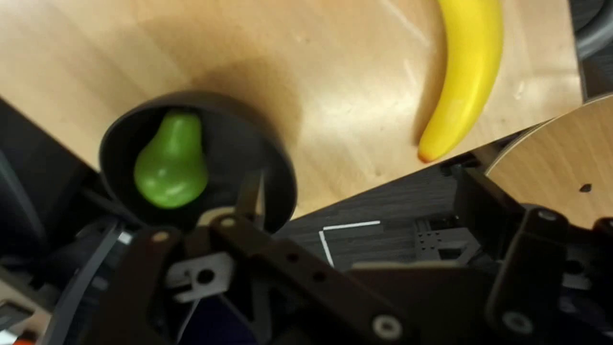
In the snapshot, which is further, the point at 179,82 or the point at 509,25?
the point at 179,82

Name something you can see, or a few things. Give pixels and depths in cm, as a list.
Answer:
- table (335, 120): 32.9 cm
- banana (472, 72): 26.3 cm

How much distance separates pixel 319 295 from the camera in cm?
7.6

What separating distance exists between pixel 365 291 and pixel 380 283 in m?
0.014

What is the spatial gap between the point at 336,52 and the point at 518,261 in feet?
0.780

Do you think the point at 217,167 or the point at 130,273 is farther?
the point at 217,167

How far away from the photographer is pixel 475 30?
0.246 m

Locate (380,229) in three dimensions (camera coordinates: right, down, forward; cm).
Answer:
(35.0, 26.7, 170.8)

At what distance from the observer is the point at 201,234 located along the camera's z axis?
4.41 inches

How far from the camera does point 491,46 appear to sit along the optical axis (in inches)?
9.83

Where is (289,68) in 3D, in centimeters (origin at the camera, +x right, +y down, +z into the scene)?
(-1.6, -9.0, 29.9)

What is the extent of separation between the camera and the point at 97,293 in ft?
3.574

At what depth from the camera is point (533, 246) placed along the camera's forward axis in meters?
0.091

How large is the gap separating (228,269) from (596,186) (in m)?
0.580

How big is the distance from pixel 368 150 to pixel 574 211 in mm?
403

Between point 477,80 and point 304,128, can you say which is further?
point 304,128

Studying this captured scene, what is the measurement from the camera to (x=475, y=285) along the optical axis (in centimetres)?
8.8

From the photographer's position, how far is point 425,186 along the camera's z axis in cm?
151.4
